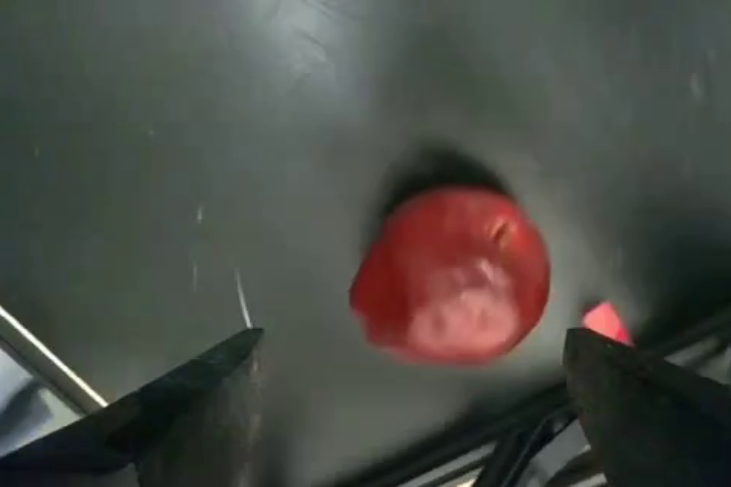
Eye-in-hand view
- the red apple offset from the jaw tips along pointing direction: 8.4 centimetres
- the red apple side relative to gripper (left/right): right
